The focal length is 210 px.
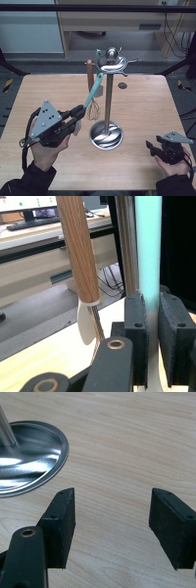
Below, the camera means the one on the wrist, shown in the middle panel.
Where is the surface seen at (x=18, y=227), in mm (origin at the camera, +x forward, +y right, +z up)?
(1583, -548, 461)

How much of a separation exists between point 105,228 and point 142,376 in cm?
153.5

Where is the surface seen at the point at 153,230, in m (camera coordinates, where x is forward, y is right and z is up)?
(0.090, 0.024, 0.027)

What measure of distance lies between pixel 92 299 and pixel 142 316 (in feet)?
0.349

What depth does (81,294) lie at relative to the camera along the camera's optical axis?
0.184m

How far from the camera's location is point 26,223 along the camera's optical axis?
1672 millimetres

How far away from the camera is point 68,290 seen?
7.540 feet

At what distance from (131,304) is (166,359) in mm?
27

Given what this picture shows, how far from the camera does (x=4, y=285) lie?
1455mm

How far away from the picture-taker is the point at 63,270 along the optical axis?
1651 mm

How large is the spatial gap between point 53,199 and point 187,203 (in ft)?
3.549

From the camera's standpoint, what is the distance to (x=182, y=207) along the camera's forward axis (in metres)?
1.262

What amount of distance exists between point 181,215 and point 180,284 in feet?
1.597

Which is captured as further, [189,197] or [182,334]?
[189,197]

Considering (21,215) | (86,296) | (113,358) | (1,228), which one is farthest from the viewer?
(21,215)

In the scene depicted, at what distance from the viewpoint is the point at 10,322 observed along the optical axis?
1895 millimetres

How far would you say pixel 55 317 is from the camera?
1.862 metres

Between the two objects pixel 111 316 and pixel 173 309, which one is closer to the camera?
pixel 173 309

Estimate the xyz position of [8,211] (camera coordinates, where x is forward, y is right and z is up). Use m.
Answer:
(1.660, -0.641, 0.601)

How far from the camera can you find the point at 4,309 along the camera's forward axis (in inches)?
84.09

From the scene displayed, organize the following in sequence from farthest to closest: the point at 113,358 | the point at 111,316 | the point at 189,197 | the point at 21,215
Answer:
the point at 21,215 > the point at 189,197 > the point at 111,316 > the point at 113,358

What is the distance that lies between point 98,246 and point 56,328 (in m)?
0.729

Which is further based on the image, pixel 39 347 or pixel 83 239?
pixel 39 347
